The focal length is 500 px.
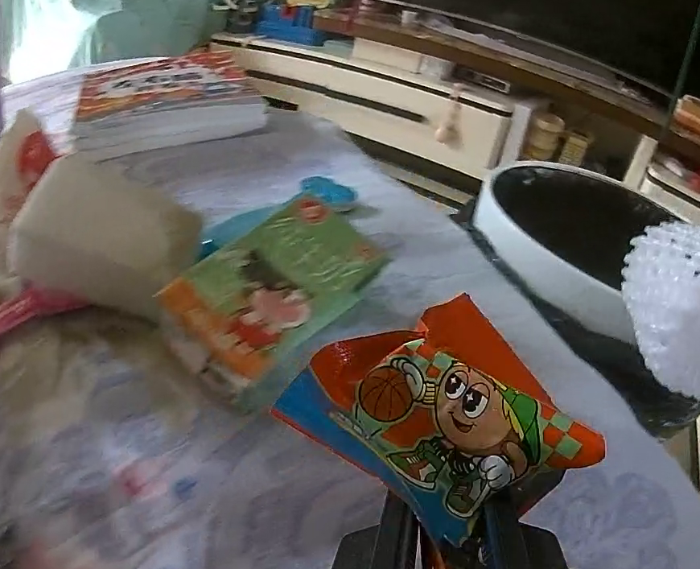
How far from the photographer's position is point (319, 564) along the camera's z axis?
138 mm

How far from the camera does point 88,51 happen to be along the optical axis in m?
1.335

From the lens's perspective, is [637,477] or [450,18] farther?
[450,18]

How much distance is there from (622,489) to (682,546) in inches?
1.42

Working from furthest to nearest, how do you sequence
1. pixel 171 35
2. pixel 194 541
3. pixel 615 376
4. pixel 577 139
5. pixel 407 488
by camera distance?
pixel 171 35, pixel 577 139, pixel 615 376, pixel 194 541, pixel 407 488

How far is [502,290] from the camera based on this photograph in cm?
24.9

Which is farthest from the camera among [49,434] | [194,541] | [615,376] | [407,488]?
[615,376]

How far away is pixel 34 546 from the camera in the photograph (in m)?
0.127

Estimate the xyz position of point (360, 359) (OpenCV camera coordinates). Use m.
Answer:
(0.002, 0.016, 0.107)

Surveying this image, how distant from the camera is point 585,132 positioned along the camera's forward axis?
4.292 feet

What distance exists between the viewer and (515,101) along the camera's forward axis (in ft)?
4.256

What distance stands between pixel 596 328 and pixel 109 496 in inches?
9.11

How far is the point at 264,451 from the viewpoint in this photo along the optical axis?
17.0cm

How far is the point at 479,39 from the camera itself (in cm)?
132.7

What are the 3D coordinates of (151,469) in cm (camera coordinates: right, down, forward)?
(-7.1, 6.0, 15.7)

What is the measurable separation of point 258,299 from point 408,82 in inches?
53.26

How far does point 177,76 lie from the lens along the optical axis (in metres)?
0.437

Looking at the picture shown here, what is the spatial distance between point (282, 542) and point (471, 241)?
0.195 metres

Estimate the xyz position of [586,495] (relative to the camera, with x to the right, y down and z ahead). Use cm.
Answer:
(8.9, 7.9, 16.3)

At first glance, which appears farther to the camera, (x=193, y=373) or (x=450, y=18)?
(x=450, y=18)

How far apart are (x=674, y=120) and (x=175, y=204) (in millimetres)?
1342

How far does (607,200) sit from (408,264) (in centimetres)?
21.7

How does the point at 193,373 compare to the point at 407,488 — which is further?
the point at 193,373
